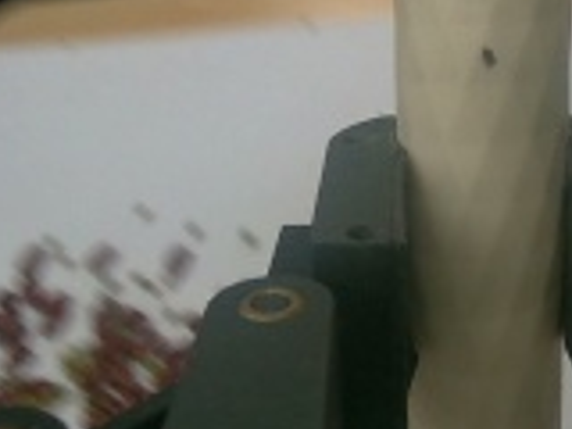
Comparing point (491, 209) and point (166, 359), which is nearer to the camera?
point (491, 209)

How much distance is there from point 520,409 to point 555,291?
1.5 centimetres

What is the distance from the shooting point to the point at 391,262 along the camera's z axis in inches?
2.95

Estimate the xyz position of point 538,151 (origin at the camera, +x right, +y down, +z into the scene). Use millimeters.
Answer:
(29, -7, 85)

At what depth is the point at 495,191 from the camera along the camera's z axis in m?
0.085

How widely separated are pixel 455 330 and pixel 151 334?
0.226 metres

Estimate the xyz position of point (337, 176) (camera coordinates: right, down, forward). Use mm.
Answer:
(6, -4, 90)

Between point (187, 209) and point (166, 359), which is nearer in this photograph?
point (166, 359)

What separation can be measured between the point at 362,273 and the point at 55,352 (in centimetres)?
26.9

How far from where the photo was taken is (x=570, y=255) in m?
0.088

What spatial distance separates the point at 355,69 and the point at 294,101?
0.110 ft

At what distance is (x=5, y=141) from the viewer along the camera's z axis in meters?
0.482

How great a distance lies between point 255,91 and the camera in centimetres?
40.4

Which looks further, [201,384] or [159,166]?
[159,166]

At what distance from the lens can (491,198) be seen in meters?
0.086

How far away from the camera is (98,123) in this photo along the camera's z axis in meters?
0.450

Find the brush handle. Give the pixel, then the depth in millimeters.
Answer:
(480,123), 84 millimeters

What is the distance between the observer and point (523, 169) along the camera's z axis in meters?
0.085
